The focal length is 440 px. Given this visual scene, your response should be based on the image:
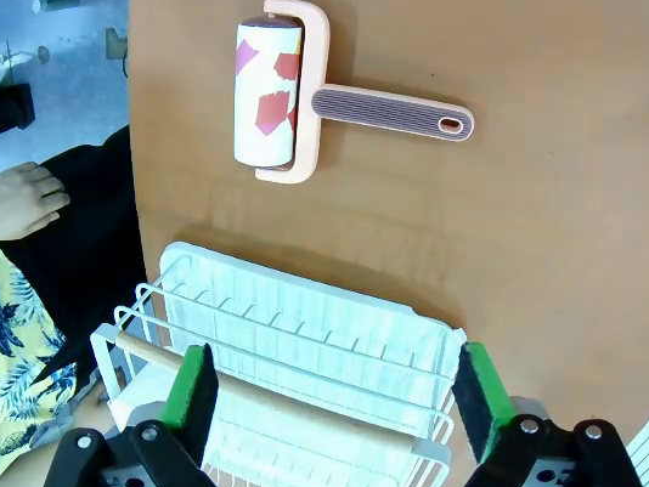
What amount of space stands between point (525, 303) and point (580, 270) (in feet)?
0.177

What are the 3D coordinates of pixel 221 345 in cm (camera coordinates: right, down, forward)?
(-10.9, 10.8, 44.9)

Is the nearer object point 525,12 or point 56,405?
point 525,12

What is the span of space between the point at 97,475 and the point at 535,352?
1.188 feet

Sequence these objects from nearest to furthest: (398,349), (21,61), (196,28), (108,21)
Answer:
(196,28)
(398,349)
(108,21)
(21,61)

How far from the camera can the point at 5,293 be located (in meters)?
0.453

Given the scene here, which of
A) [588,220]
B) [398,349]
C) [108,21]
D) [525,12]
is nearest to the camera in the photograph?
[525,12]

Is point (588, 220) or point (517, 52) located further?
point (588, 220)

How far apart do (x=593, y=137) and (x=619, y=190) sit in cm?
4.4

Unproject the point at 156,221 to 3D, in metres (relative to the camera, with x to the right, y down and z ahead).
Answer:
(-0.177, -0.022, 0.438)

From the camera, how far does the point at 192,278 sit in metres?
0.438

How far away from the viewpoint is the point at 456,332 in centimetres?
36.1

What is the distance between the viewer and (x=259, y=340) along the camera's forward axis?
0.444m

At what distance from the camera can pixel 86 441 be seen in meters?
0.086

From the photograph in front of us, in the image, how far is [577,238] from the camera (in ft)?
0.950

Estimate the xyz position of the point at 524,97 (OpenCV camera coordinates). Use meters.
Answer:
(0.132, -0.098, 0.261)

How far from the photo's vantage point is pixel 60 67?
4.343 ft

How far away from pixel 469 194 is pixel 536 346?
15.4 centimetres

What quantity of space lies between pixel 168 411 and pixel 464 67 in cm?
26.5

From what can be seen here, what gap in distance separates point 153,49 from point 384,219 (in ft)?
0.818

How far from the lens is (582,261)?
11.66 inches

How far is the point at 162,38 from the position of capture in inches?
13.13
